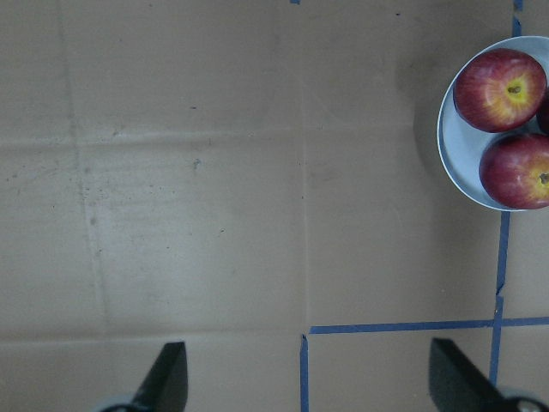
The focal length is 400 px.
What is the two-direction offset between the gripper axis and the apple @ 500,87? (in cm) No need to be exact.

It's 19 centimetres right and 14 centimetres up.

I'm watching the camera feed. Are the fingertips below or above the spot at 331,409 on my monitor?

In the photo, the fingertips are above the spot at 331,409.

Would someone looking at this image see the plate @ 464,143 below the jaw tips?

No.

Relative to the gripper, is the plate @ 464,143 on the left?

No

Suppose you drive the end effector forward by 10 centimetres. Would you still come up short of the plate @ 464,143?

Yes

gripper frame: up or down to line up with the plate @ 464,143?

It's up.

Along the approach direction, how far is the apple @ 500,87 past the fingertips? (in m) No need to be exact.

Looks like 0.22 metres.

